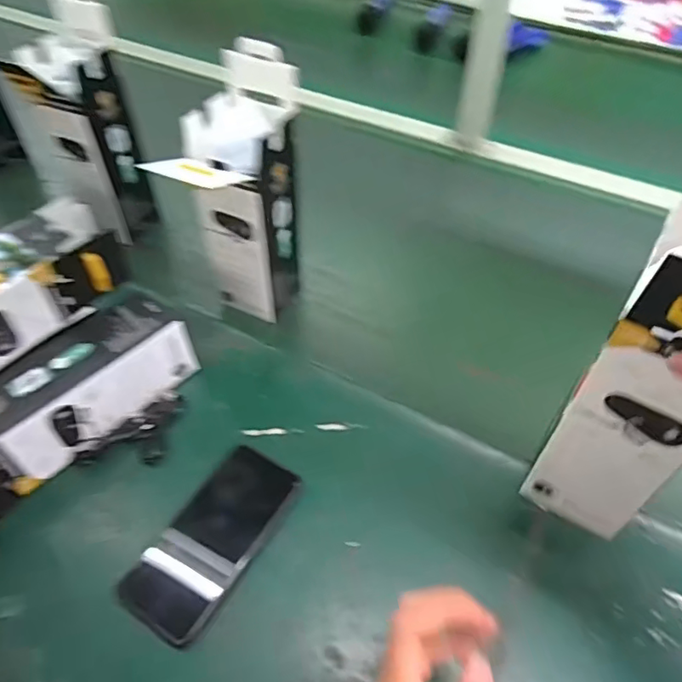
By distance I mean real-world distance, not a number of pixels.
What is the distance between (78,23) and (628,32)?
3.776 ft

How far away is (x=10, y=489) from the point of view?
490 millimetres

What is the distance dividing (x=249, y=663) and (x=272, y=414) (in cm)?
23.0

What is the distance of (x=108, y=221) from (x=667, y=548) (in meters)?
0.718

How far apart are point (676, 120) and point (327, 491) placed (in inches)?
48.32

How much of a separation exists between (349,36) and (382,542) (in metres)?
1.275

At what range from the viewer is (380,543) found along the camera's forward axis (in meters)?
0.474

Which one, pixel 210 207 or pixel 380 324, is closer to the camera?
pixel 210 207

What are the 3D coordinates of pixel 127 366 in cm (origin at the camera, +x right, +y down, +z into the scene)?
(-20.6, 2.5, 53.0)

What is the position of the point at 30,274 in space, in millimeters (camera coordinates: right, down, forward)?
(-277, -60, 491)

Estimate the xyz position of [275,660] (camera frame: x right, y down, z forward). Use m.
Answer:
(-0.050, 0.244, 0.420)

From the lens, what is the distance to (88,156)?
0.660 m

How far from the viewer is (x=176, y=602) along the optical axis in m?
0.437

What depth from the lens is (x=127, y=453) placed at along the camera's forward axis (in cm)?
52.7

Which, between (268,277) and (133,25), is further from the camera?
(133,25)

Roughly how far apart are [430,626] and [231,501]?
23.3cm

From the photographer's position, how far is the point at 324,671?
41.6 cm

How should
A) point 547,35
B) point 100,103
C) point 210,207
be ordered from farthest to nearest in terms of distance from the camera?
1. point 547,35
2. point 100,103
3. point 210,207

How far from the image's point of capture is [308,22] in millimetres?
1377

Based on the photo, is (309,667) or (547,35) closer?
(309,667)

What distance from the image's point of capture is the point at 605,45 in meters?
1.203

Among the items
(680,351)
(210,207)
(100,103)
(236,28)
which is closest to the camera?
(680,351)

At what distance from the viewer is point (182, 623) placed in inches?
16.88
